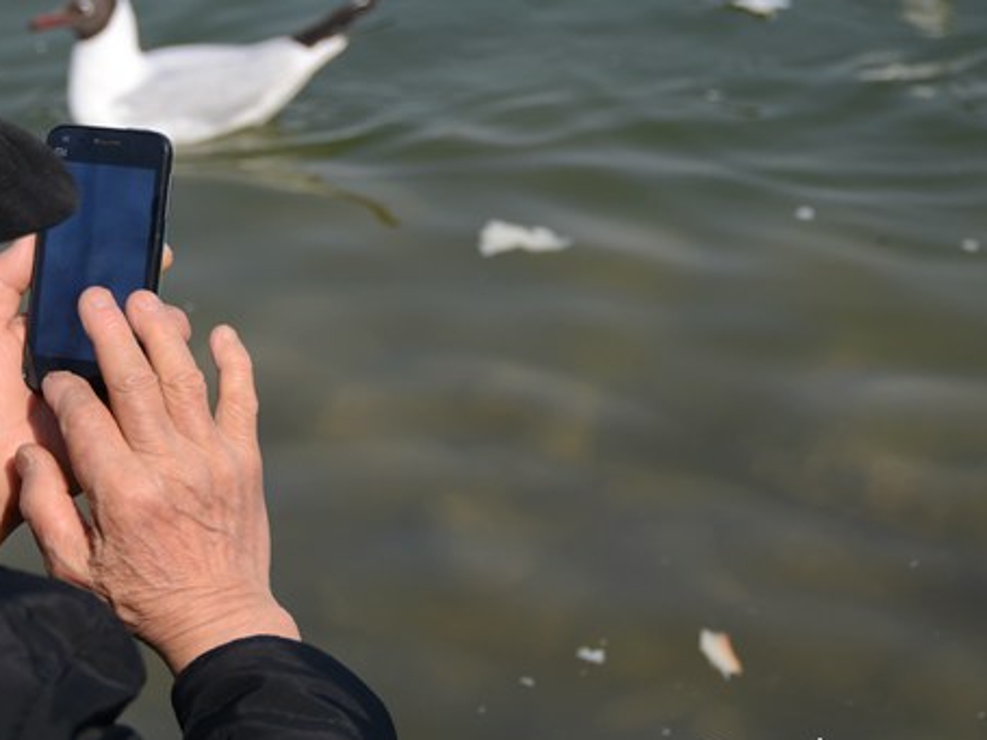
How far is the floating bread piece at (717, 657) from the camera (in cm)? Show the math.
Edges: (707, 628), (730, 679)
Actual size ≈ 11.0 cm
Apparent size = √((730 - 707)² + (679 - 628)²) = 56 px
Focal length ≈ 1970 px
Depth = focal length × actual size / apparent size = 1970 × 11.0 / 56 = 387.0 cm
